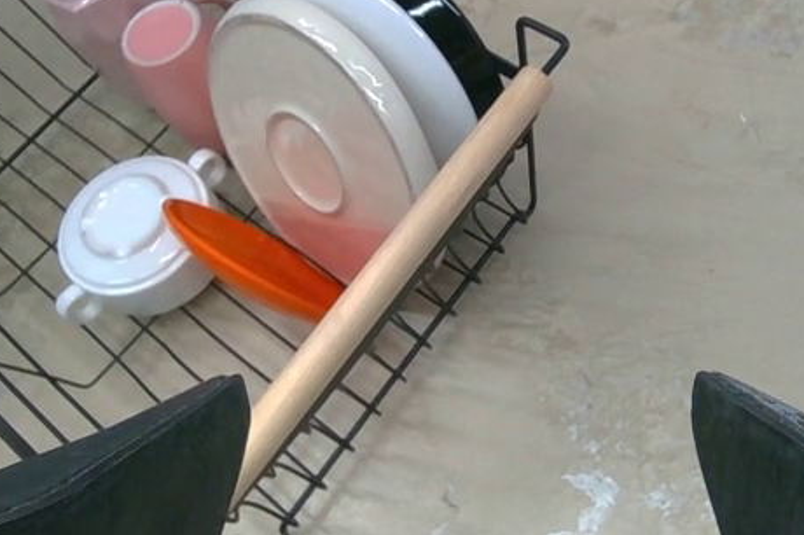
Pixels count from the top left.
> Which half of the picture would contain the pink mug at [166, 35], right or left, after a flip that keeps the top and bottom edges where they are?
right
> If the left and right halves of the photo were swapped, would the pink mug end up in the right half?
yes
